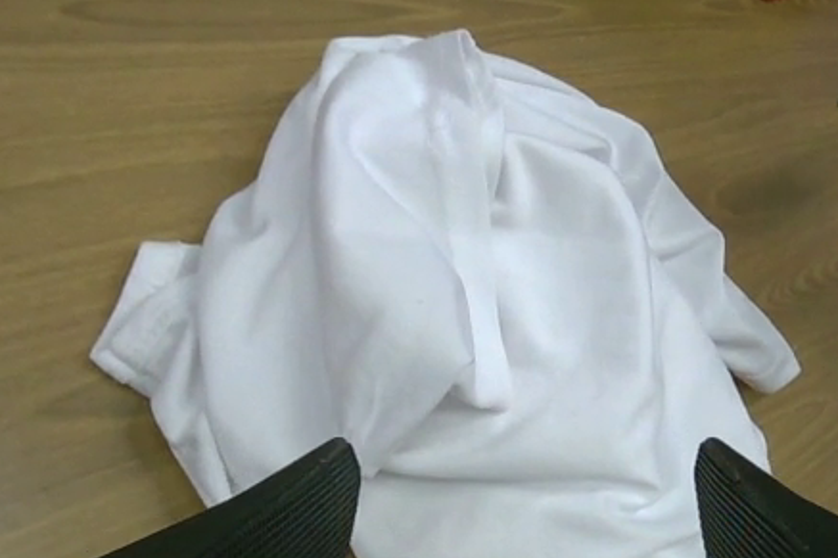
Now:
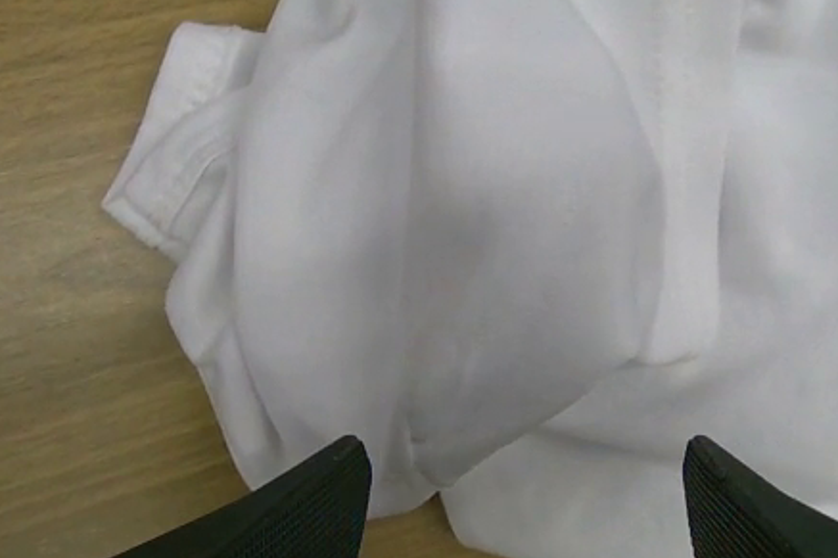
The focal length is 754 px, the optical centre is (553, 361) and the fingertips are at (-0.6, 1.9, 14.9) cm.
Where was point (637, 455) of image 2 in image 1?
[481, 482]
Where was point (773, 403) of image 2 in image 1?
[559, 425]
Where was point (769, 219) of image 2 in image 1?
[529, 323]
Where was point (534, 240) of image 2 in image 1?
[403, 315]
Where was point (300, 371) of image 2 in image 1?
[256, 431]
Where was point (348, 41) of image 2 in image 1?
[265, 237]
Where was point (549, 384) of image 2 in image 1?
[426, 394]
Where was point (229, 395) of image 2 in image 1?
[206, 457]
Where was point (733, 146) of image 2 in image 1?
[499, 281]
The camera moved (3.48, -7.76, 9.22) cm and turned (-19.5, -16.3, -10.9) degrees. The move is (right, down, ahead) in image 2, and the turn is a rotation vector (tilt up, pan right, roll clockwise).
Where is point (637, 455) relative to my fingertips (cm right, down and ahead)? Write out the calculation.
In image 1: (481, 482)
Lens distortion: small
With the camera's turn undone = (481, 482) rotated by (19.5, 16.3, 10.9) degrees = (701, 227)
Parallax in y = 227 - 455 = -228 px
Pixels from centre = 227 - 361 = -134 px
Depth = (focal length × move down - pixels from centre × move ahead) / parallax = (754 × (-7.76) - (-134) × 9.22) / (-228) = (-5851.04 - (-1235.48)) / (-228) = -4615.56 / (-228) = 20.2 cm
Right of the camera = (x - centre x) × depth / focal length = (637 - 553) × 20.2 / 754 = 2.3 cm
Down from the camera = (y - centre y) × depth / focal length = (455 - 361) × 20.2 / 754 = 2.5 cm
Offset = (right, down, depth) - fingertips = (2.3, 2.5, 20.2) - (-0.6, 1.9, 14.9) = (2.9, 0.6, 5.3) cm
Is that point where the fingertips would close? no
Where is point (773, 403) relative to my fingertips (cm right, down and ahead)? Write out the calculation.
In image 1: (559, 425)
Lens distortion: small
With the camera's turn undone = (559, 425) rotated by (19.5, 16.3, 10.9) degrees = (797, 183)
Parallax in y = 183 - 403 = -220 px
Pixels from centre = 183 - 361 = -178 px
Depth = (focal length × move down - pixels from centre × move ahead) / parallax = (754 × (-7.76) - (-178) × 9.22) / (-220) = (-5851.04 - (-1641.16)) / (-220) = -4209.88 / (-220) = 19.1 cm
Right of the camera = (x - centre x) × depth / focal length = (773 - 553) × 19.1 / 754 = 5.6 cm
Down from the camera = (y - centre y) × depth / focal length = (403 - 361) × 19.1 / 754 = 1.1 cm
Offset = (right, down, depth) - fingertips = (5.6, 1.1, 19.1) - (-0.6, 1.9, 14.9) = (6.2, -0.8, 4.2) cm
Is that point where the fingertips would close? no
